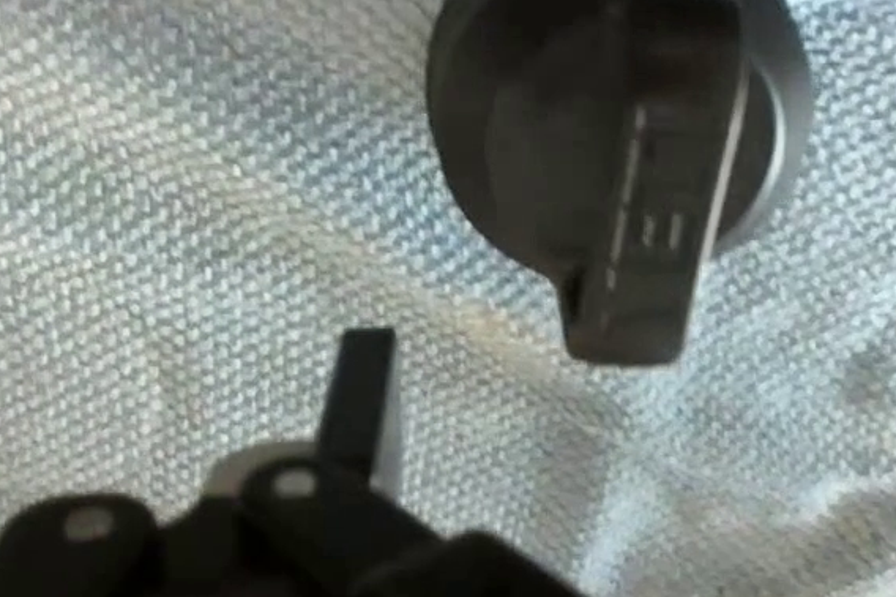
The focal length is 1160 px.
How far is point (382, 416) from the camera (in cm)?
13.3
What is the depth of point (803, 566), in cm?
35.1
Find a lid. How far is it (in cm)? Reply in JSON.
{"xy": [578, 92], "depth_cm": 19.6}
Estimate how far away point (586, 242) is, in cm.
20.3
